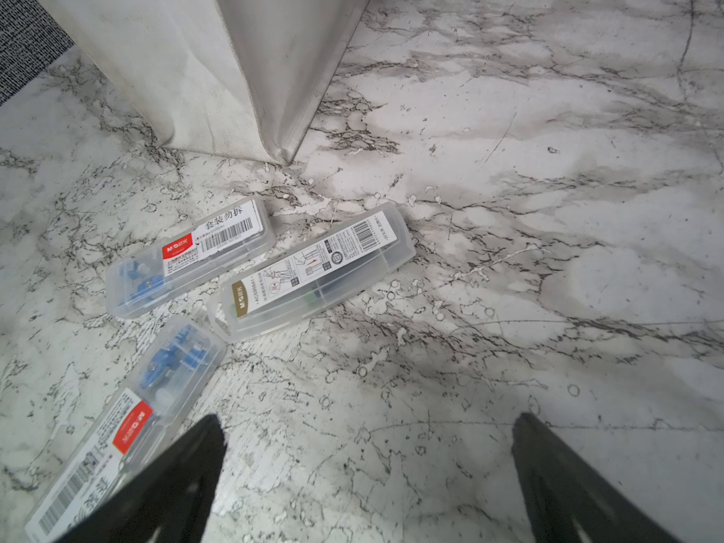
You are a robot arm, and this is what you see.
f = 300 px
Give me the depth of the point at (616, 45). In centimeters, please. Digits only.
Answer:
24.8
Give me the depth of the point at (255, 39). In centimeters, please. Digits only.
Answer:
20.9
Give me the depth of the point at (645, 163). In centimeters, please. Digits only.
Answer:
20.1
